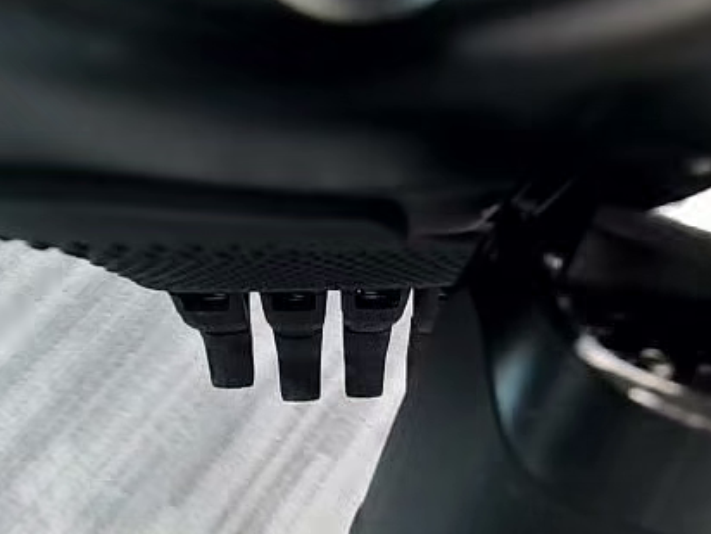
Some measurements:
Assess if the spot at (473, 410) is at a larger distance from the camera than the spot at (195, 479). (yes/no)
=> no
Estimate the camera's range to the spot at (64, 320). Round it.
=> The depth is 24 in.
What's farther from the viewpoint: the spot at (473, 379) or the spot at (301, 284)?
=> Farther: the spot at (301, 284)
